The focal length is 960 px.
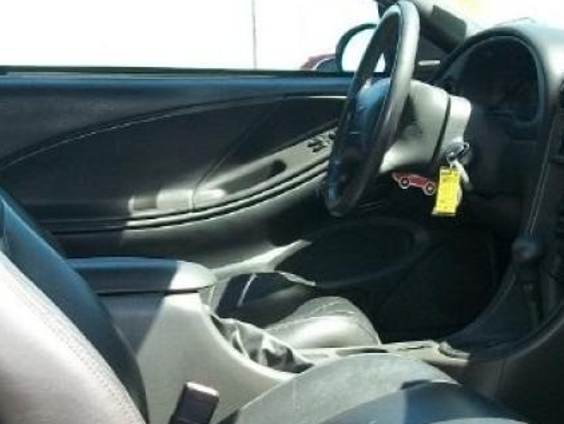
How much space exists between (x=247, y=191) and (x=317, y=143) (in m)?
0.25

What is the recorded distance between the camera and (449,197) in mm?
2202

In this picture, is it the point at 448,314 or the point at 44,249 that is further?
the point at 448,314

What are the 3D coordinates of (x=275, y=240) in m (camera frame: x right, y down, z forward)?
(-0.02, 0.08, 2.75)

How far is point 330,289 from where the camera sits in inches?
99.4

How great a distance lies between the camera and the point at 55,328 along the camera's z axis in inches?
39.9

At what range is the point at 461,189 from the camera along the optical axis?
235 cm

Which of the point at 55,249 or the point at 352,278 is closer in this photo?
the point at 55,249

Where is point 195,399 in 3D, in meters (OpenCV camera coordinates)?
(-0.15, 0.32, 1.64)

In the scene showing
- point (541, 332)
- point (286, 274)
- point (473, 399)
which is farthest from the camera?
point (286, 274)

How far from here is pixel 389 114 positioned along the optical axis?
6.70 ft

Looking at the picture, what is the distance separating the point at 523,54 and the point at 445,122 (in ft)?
0.87

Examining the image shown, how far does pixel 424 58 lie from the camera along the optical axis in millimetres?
2750

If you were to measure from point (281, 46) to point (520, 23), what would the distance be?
74cm

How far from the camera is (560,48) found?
2.26 m

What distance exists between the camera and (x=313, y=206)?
273 centimetres

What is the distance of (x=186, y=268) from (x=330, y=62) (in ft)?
3.95

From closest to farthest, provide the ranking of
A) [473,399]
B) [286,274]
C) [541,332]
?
1. [473,399]
2. [541,332]
3. [286,274]

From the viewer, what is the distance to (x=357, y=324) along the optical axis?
2.22 metres

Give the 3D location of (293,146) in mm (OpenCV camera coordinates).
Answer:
(30, -188, 2794)

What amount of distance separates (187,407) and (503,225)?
1.10 m

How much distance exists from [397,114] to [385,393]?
694mm
